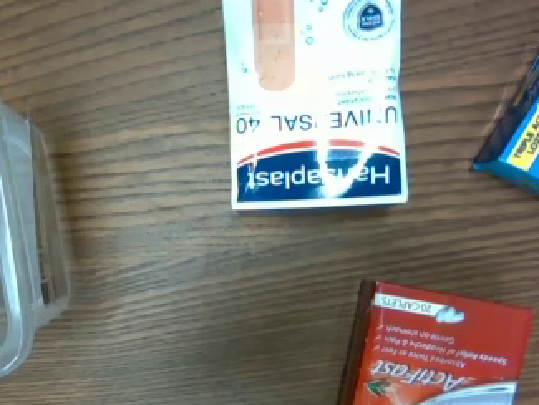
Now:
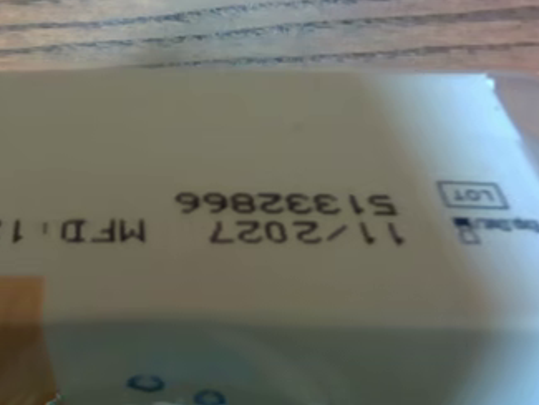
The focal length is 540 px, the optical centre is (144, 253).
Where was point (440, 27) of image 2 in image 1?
[80, 53]
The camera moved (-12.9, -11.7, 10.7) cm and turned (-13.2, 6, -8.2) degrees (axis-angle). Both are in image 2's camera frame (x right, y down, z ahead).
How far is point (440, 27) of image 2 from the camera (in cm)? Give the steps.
Match in image 1: (80, 53)
Lens distortion: small
Corrected for the turn = (80, 53) rotated by (13.2, -6, 8.2) degrees = (53, -122)
Parallax in x = 53 - 440 = -387 px
Pixels from centre = 53 - 144 = -91 px
Depth = (focal length * move right - pixels from centre * move ahead) / parallax = (540 * (-12.9) - (-91) * 10.7) / (-387) = (-6966 - (-973.7)) / (-387) = -5992.3 / (-387) = 15.5 cm
